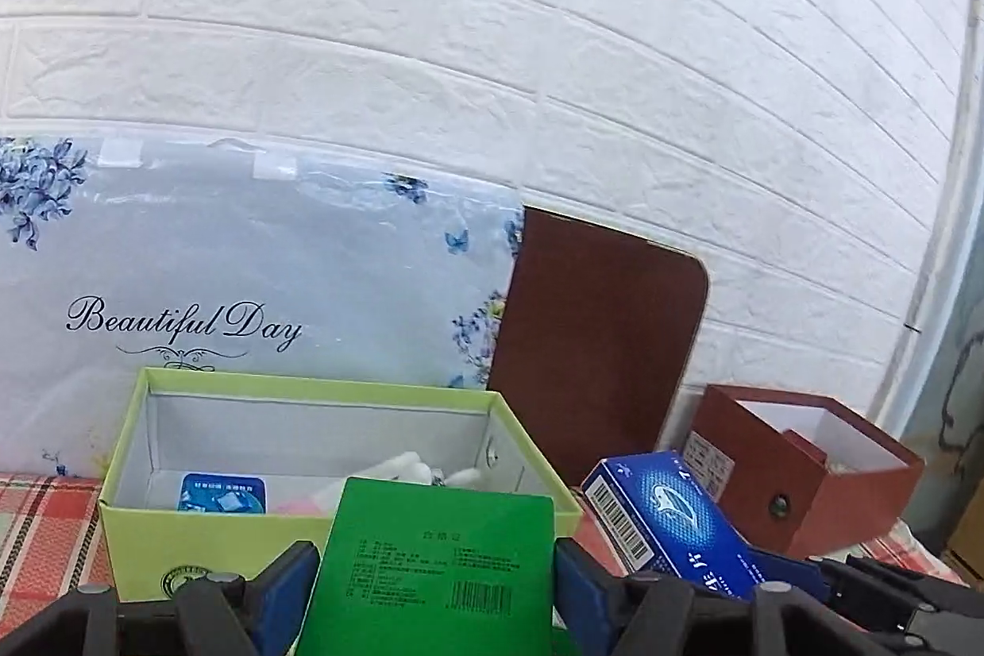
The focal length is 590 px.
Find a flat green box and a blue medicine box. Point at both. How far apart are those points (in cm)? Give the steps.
Flat green box: pixel (435, 584), depth ≈ 13.2 cm
Blue medicine box: pixel (661, 513), depth ≈ 21.6 cm
Offset across the image ≈ 8.9 cm
Depth offset = 21.6 - 13.2 = 8.4 cm
Total distance = sqrt(offset across the image^2 + depth offset^2) = sqrt(8.9^2 + 8.4^2) = 12.2 cm
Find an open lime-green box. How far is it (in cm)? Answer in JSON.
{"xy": [141, 545], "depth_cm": 27.7}
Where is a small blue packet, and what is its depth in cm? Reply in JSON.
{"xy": [222, 493], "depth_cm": 34.3}
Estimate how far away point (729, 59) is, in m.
0.428
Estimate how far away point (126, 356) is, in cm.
38.4
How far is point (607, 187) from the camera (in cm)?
46.0
